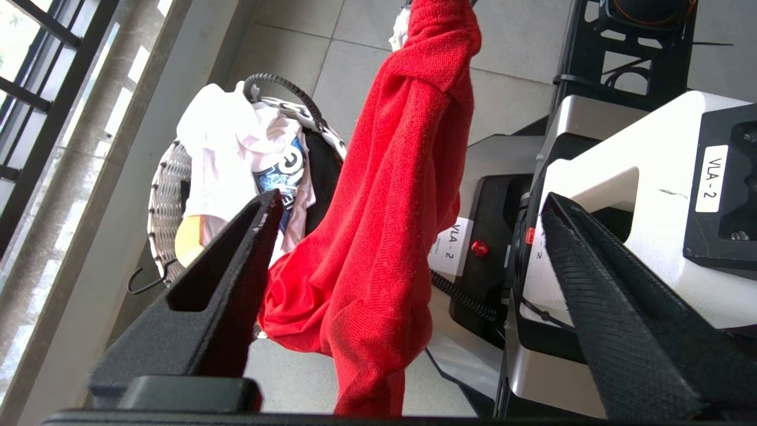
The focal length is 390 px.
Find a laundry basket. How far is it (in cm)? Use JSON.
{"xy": [169, 191], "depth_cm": 65.1}
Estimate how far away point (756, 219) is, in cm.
20.7
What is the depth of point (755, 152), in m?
0.214
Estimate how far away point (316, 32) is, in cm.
104.9
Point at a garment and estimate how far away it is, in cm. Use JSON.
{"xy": [245, 144], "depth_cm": 62.7}
